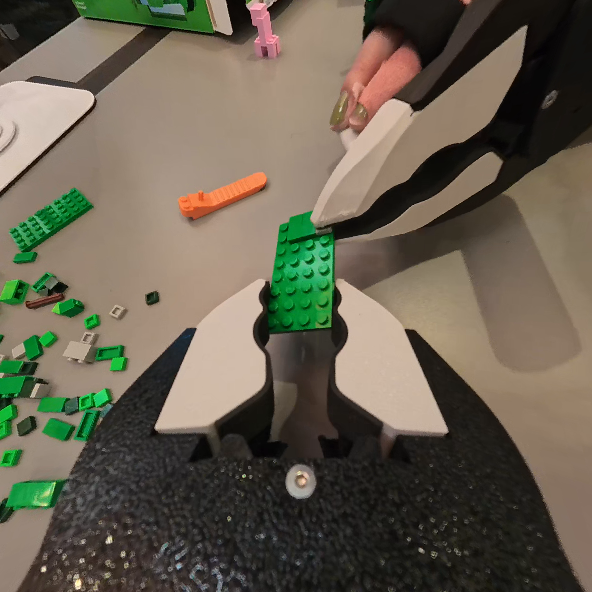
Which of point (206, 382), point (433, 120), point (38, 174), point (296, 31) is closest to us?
point (206, 382)

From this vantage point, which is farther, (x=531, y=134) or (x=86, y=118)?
(x=86, y=118)

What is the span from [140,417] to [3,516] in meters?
0.152

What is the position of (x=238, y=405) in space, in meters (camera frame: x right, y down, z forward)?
(-0.015, 0.029, 0.067)

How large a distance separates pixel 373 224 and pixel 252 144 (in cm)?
17.5

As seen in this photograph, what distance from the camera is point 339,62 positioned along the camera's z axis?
286 millimetres

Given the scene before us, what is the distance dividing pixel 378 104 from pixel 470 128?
39 mm

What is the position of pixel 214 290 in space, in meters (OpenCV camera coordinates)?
(-0.057, -0.003, 0.180)

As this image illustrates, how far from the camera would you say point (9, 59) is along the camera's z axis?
2132 mm

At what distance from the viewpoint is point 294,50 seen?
0.307m

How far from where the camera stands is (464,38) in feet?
0.275

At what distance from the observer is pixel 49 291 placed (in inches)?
7.52

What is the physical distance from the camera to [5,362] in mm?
169

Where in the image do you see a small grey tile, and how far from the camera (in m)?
(324,230), 0.129 m

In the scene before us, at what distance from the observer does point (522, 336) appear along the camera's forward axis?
145 millimetres

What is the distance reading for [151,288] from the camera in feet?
0.610

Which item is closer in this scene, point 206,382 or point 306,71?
point 206,382

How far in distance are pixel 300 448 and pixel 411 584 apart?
0.104 meters
